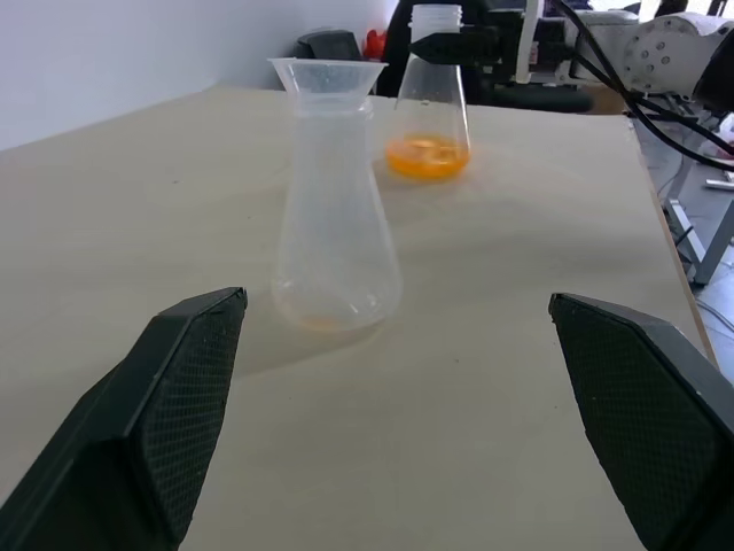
Width-wise, the orange liquid comes in at 4.3 cm.
The estimate for the length of the orange liquid is 8.6 cm.
The direct distance between the funnel seen at (352, 80) and the orange liquid seen at (427, 157) works out to 24.8 cm.
